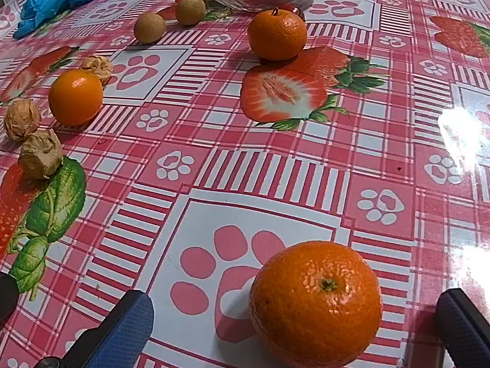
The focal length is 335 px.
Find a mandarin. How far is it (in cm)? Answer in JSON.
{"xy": [317, 305], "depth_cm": 8.2}
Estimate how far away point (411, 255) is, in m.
0.125
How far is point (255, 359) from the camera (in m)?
0.103
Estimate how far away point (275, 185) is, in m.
0.146
